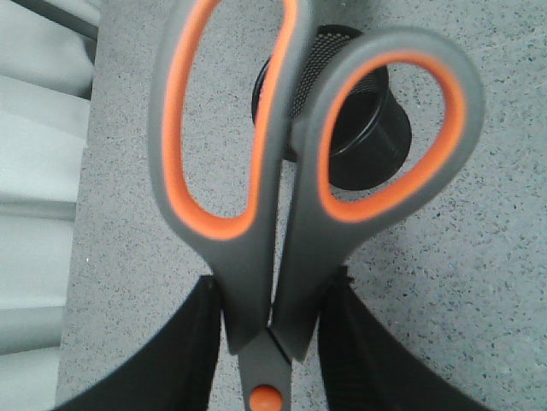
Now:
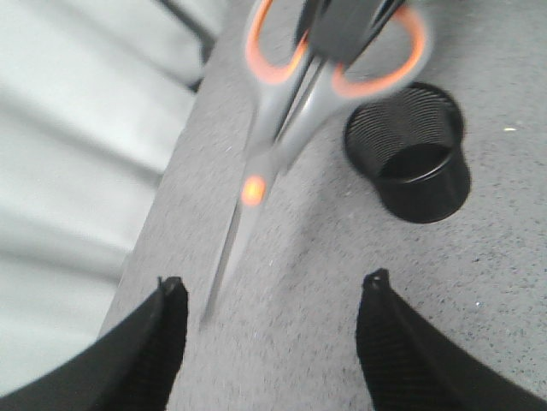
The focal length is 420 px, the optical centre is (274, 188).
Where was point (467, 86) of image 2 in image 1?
[380, 16]
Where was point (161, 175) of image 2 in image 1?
[75, 205]
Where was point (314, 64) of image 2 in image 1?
moved
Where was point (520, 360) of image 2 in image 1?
[512, 317]
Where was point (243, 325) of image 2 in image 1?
hidden
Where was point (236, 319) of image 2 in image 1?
hidden
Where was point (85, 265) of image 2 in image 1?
[11, 335]
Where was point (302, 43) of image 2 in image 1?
moved
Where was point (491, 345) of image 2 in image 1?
[477, 307]
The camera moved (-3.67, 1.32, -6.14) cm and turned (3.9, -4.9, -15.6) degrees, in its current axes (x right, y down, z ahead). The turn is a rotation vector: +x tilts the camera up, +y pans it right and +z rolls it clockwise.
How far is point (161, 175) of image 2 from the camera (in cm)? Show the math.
Same point in image 1: (75, 205)
Lens distortion: small
Corrected for the turn = (75, 205) rotated by (-3.9, 4.9, 15.6) degrees = (116, 185)
Shift in x = 116 - 161 = -45 px
Pixels from centre = 116 - 274 = -158 px
Depth = (focal length · move right - pixels from centre · move ahead) / shift = (420 · (-3.67) - (-158) · (-6.14)) / (-45) = (-1541.4 - 970.12) / (-45) = -2511.52 / (-45) = 55.8 cm
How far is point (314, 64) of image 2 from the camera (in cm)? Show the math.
Same point in image 1: it moved, so can't triangulate
Depth by eye ≈ 19.2 cm
